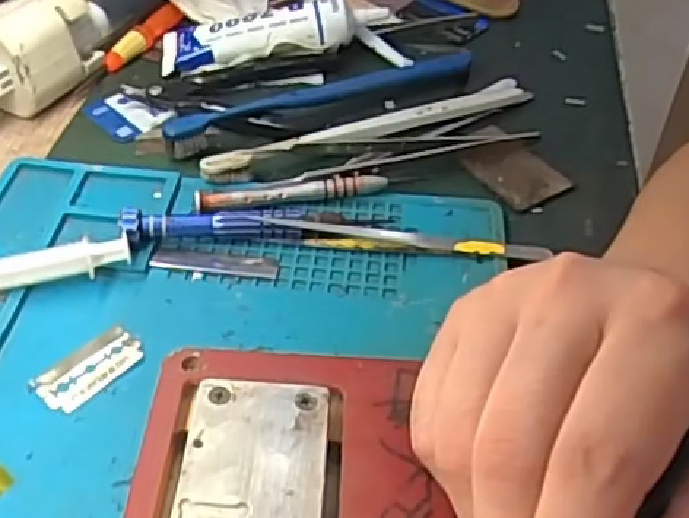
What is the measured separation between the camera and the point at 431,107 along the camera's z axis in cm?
44.8

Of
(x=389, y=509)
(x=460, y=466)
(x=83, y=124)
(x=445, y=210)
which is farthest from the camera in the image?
(x=83, y=124)

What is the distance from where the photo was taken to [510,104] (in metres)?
0.466

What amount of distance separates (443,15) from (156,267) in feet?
0.878

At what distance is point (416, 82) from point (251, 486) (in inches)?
11.67

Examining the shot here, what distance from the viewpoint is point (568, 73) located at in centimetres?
49.3

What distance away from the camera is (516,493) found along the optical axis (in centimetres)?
19.1

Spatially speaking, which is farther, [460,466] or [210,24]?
[210,24]

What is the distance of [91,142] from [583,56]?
11.60 inches

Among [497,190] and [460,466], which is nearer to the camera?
[460,466]

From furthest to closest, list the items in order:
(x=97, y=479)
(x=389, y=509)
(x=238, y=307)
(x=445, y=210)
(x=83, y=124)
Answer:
(x=83, y=124), (x=445, y=210), (x=238, y=307), (x=97, y=479), (x=389, y=509)

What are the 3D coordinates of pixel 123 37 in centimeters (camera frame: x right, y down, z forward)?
(-13.4, -13.5, 49.6)

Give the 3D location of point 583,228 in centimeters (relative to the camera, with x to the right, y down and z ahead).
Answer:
(11.2, -1.5, 40.2)

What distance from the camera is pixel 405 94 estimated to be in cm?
46.8

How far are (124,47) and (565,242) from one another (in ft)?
0.912

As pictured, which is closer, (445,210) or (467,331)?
(467,331)

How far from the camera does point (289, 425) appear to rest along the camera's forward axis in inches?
9.80

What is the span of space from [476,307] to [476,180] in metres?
0.202

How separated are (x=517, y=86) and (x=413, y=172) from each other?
0.102 meters

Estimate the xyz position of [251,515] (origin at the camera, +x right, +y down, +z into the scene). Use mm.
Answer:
(-25, 69, 228)

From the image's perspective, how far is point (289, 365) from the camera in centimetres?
26.6

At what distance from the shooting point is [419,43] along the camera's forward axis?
0.515 metres

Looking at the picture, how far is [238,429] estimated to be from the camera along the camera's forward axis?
0.809 feet
